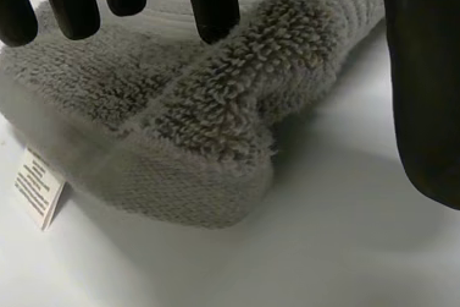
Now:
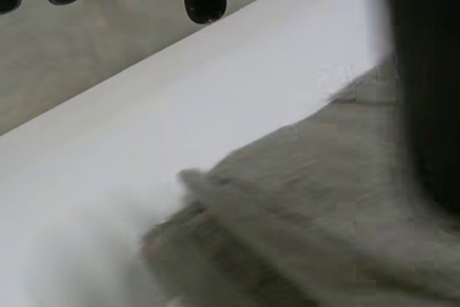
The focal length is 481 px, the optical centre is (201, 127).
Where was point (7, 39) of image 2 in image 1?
out of view
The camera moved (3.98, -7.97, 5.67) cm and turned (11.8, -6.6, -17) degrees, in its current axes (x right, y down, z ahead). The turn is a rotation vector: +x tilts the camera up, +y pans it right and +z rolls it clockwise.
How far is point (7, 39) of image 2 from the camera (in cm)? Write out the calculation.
Same point in image 1: out of view, so can't triangulate
Depth: about 56.7 cm
